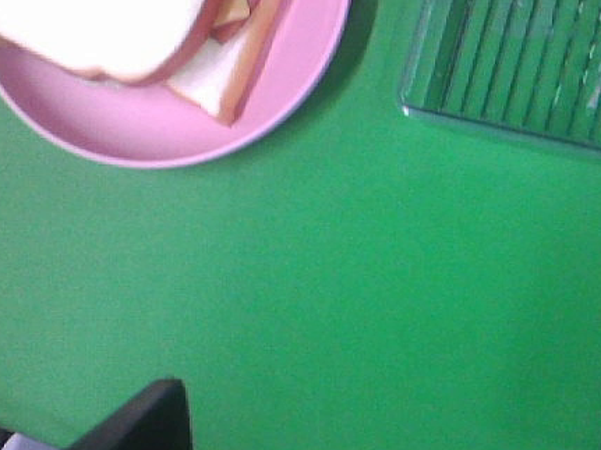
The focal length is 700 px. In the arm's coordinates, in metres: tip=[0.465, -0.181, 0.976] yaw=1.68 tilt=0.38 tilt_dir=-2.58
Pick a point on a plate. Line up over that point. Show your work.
Plate: at (145, 128)
Where the gripper would land: (454, 288)
Error right in the image ≈ -0.167 m
Error up in the image ≈ 0.083 m
Image right, in the arm's axes = (cos(yaw), sin(yaw)) = (cos(1.68), sin(1.68)) = (-0.109, 0.994)
Image up, in the arm's axes = (-sin(yaw), cos(yaw)) = (-0.994, -0.109)
Move = error right × image right + error up × image up = -0.167 × (-0.109, 0.994) + 0.083 × (-0.994, -0.109) = (-0.064, -0.175) m
New position = tip + move = (0.465, -0.181) + (-0.064, -0.175) = (0.401, -0.356) m
Length of the move = √((-0.064)² + (-0.175)²) = 0.186 m
Lined up already (within 0.02 m)? 0.186 ≥ 0.02, so no
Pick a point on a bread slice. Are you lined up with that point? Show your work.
Bread slice: at (117, 6)
Where the gripper would land: (454, 288)
Error right in the image ≈ -0.163 m
Error up in the image ≈ 0.138 m
Image right, in the arm's axes = (cos(yaw), sin(yaw)) = (cos(1.68), sin(1.68)) = (-0.109, 0.994)
Image up, in the arm's axes = (-sin(yaw), cos(yaw)) = (-0.994, -0.109)
Move = error right × image right + error up × image up = -0.163 × (-0.109, 0.994) + 0.138 × (-0.994, -0.109) = (-0.119, -0.177) m
New position = tip + move = (0.465, -0.181) + (-0.119, -0.177) = (0.346, -0.358) m
Length of the move = √((-0.119)² + (-0.177)²) = 0.213 m
Lined up (within 0.02 m)? 0.213 ≥ 0.02, so no
